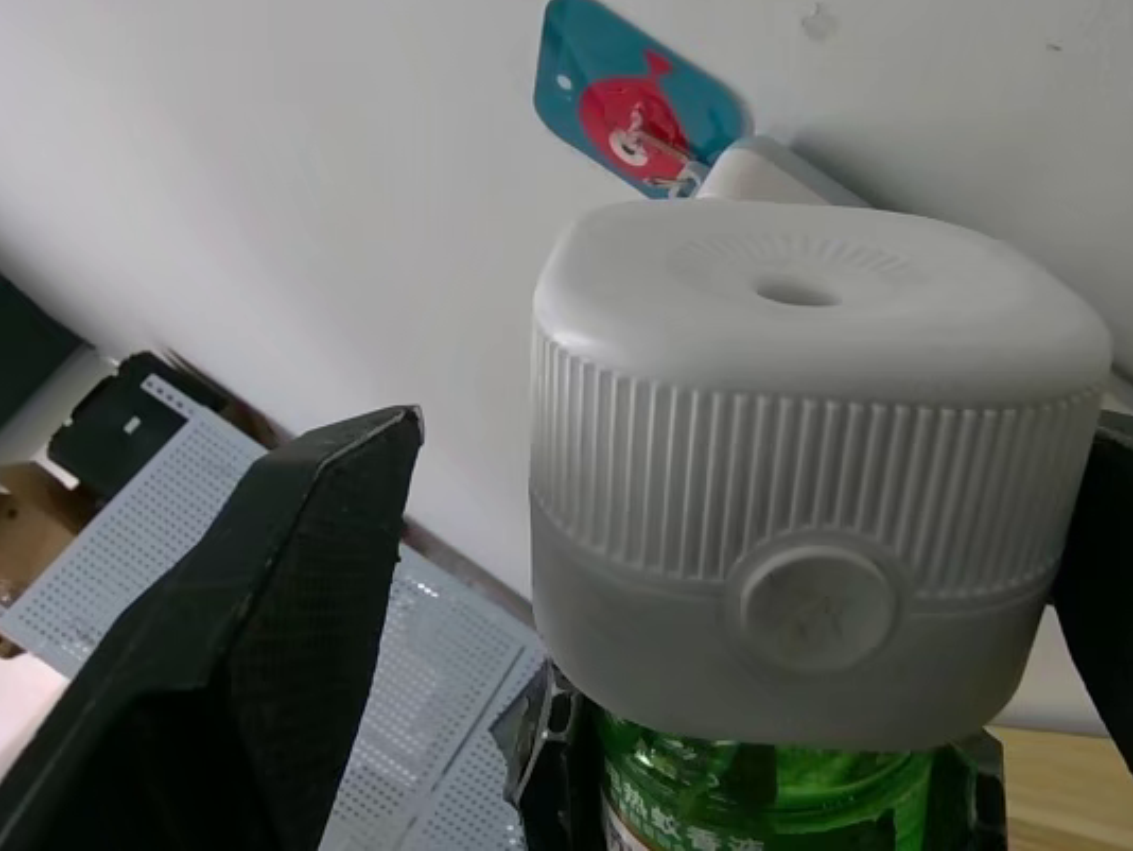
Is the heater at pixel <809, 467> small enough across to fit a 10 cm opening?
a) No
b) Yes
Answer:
b
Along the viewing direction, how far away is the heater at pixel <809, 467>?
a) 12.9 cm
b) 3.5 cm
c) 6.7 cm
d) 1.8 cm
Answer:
c
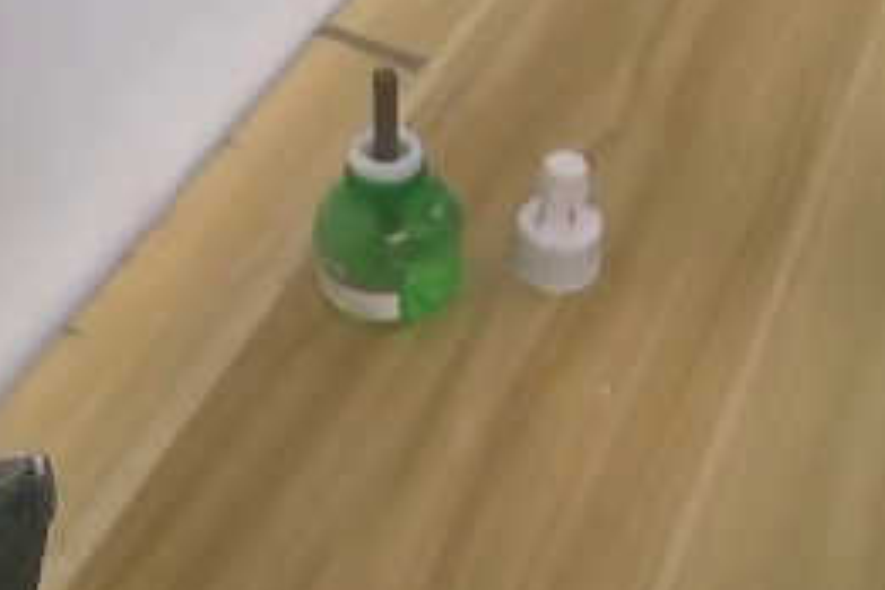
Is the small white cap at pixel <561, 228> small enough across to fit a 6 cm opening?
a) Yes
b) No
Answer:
a
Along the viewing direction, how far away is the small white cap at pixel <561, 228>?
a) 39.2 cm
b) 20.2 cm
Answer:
a
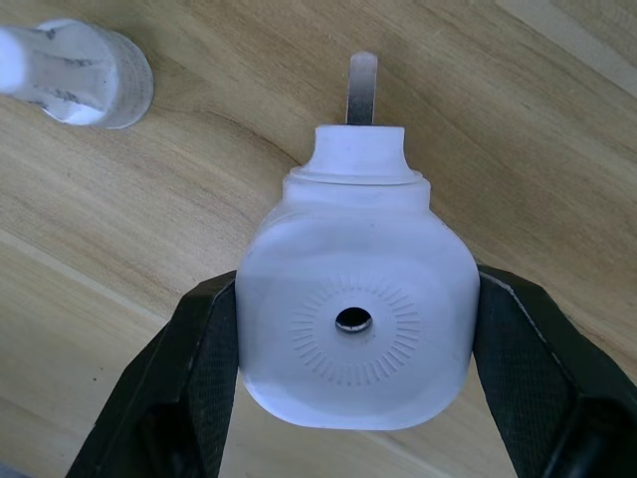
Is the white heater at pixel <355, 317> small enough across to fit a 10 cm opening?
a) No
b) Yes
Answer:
b
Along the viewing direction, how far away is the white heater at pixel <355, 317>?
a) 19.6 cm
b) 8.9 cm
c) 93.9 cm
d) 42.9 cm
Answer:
b
